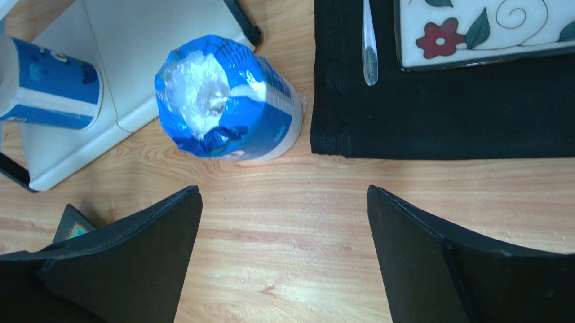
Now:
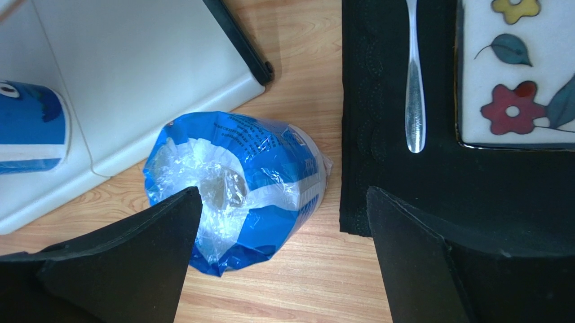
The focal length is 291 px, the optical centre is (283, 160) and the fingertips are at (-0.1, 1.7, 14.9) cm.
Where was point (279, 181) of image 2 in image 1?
[251, 80]
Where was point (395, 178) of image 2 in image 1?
[355, 105]
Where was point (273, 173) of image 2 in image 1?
[247, 74]
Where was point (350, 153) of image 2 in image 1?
[319, 89]
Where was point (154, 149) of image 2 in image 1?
[164, 67]
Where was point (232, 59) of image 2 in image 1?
[230, 24]
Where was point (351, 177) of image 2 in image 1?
[320, 106]
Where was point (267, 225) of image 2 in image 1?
[241, 111]
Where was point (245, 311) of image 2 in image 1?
[237, 238]
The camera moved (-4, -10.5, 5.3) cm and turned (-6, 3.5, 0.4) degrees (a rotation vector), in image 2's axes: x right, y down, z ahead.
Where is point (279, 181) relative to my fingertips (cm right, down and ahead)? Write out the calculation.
Match in image 1: (251, 80)
Lens distortion: small
With the camera's turn undone = (251, 80) rotated by (6, -3.5, -0.4) degrees = (231, 46)
Parallax in y = 46 - 181 = -135 px
Pixels from centre = 46 - 160 = -114 px
Depth = (focal length · move down - pixels from centre · move ahead) / parallax = (291 · (-10.5) - (-114) · 5.3) / (-135) = (-3055.5 - (-604.2)) / (-135) = -2451.3 / (-135) = 18.2 cm
Right of the camera = (x - centre x) · depth / focal length = (279 - 283) · 18.2 / 291 = -0.3 cm
Down from the camera = (y - centre y) · depth / focal length = (181 - 160) · 18.2 / 291 = 1.3 cm
From the fingertips = (right, down, depth) - fingertips = (-0.3, 1.3, 18.2) - (-0.1, 1.7, 14.9) = (-0.2, -0.4, 3.3) cm
Between the fingers? no
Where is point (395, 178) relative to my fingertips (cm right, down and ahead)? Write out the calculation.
Match in image 1: (355, 105)
Lens distortion: small
With the camera's turn undone = (355, 105) rotated by (6, -3.5, -0.4) degrees = (337, 73)
Parallax in y = 73 - 178 = -105 px
Pixels from centre = 73 - 160 = -87 px
Depth = (focal length · move down - pixels from centre · move ahead) / parallax = (291 · (-10.5) - (-87) · 5.3) / (-105) = (-3055.5 - (-461.1)) / (-105) = -2594.4 / (-105) = 24.7 cm
Right of the camera = (x - centre x) · depth / focal length = (395 - 283) · 24.7 / 291 = 9.5 cm
Down from the camera = (y - centre y) · depth / focal length = (178 - 160) · 24.7 / 291 = 1.5 cm
From the fingertips = (right, down, depth) - fingertips = (9.5, 1.5, 24.7) - (-0.1, 1.7, 14.9) = (9.6, -0.2, 9.8) cm
Between the fingers? no
